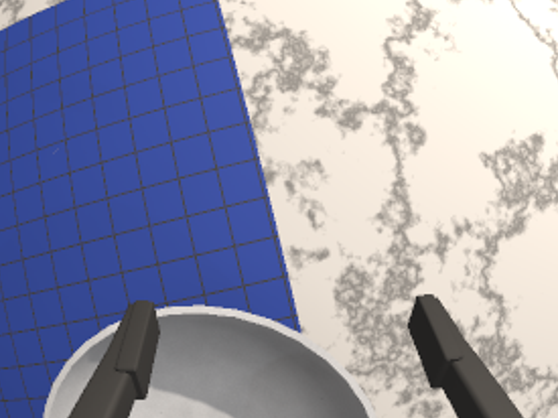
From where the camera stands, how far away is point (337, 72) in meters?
0.21

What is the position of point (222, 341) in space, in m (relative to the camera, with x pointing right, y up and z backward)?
(-0.026, -0.061, -0.181)

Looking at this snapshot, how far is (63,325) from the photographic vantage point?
0.20 metres

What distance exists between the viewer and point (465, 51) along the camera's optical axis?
0.22 m

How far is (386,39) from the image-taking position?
218mm

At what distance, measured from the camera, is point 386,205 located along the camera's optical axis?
8.13 inches

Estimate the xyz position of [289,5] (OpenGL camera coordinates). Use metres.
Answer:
(0.008, 0.119, -0.221)

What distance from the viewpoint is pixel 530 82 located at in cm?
21.7

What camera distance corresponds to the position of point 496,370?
19.6 cm

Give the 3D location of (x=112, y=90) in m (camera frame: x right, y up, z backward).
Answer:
(-0.093, 0.068, -0.213)

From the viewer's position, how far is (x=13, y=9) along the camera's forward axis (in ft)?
0.73

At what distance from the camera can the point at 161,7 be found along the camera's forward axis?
8.64 inches
